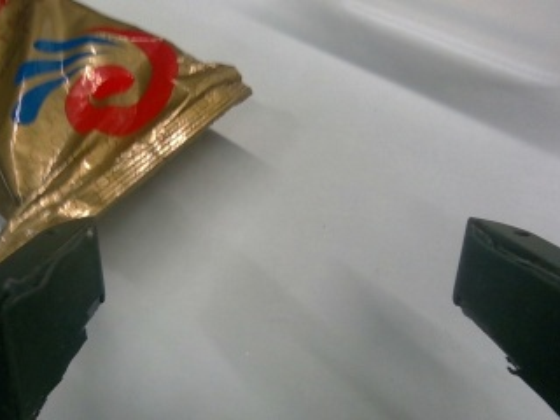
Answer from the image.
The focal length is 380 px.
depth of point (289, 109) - 17.0cm
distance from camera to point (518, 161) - 16.0cm
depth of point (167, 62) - 13.2cm
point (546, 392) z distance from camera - 7.2cm
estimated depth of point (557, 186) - 15.5cm
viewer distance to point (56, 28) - 13.4cm
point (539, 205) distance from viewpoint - 15.1cm
